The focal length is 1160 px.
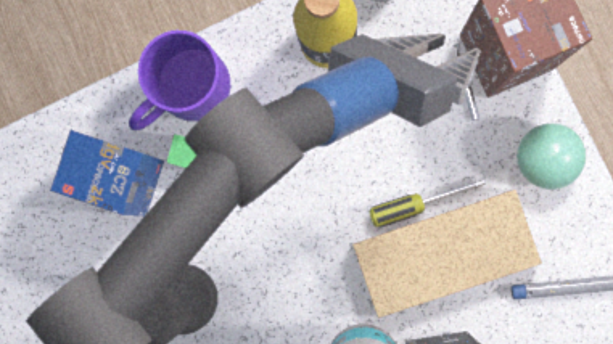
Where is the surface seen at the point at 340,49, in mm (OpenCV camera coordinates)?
(25, -93, 881)

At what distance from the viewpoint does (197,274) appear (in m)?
1.179

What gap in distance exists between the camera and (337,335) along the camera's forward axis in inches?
47.22

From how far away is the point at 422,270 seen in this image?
116.5 cm

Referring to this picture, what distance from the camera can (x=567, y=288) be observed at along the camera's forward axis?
46.55 inches

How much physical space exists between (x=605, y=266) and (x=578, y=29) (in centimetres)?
29.9

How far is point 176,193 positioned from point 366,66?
186mm

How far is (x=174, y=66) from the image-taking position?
1221 mm

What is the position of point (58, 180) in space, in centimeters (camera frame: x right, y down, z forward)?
(-23.7, 0.9, 109.6)

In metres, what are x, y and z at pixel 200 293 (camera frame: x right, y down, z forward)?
(-0.108, 0.124, 1.178)

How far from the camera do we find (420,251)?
1.166m

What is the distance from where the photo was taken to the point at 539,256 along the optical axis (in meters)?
1.161

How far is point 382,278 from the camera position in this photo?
1.166 metres

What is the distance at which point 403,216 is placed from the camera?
1189mm
